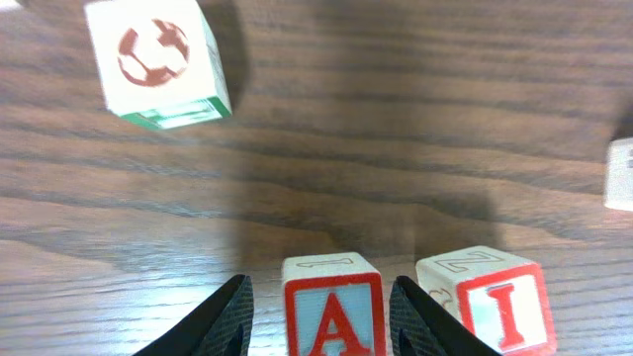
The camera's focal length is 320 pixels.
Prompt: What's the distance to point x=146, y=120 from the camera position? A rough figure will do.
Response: I'd say 10cm.

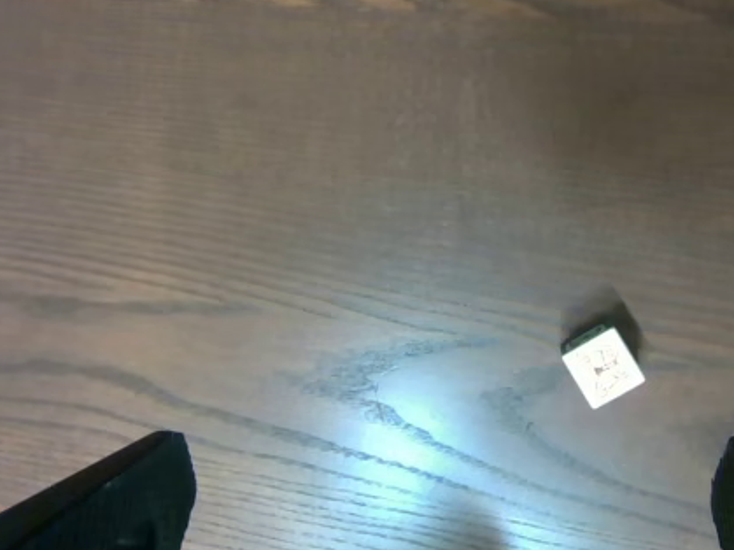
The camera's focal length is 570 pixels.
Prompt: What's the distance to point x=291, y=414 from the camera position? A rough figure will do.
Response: I'd say 35cm.

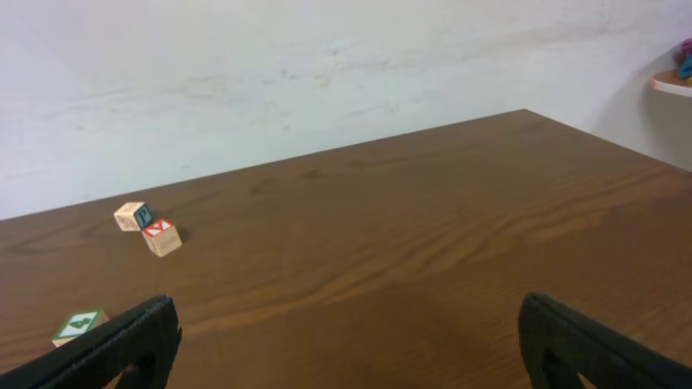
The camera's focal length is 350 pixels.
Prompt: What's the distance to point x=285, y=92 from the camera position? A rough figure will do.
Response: I'd say 59cm.

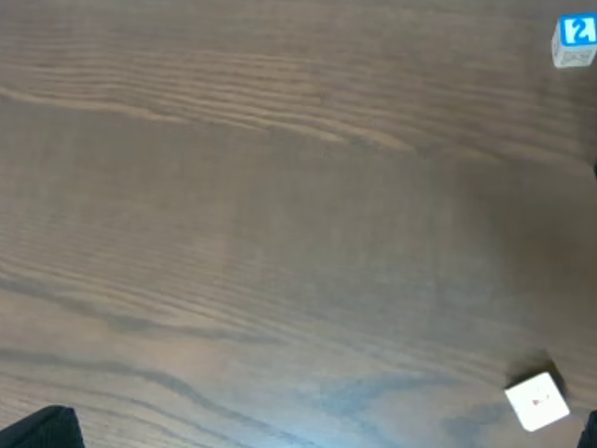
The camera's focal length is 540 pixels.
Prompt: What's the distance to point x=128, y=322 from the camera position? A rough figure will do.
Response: I'd say 48cm.

